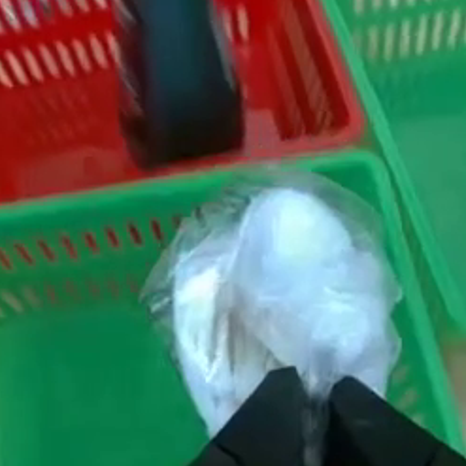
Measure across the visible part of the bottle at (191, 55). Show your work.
True size ≈ 3.2 cm
Opposite edges: (122, 57), (231, 55)
Size in pixels = √((231 − 122)² + (57 − 55)²) = 109 px
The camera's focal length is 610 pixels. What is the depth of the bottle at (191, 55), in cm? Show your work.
Distance = focal length × true size / size in pixels = 610 × 3.2 / 109 = 17.9 cm
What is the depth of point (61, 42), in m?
0.254
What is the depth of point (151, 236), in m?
0.198
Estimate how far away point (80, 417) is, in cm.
20.8
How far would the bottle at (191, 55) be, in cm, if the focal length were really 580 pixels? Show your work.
Distance = focal length × true size / size in pixels = 580 × 3.2 / 109 = 17.0 cm
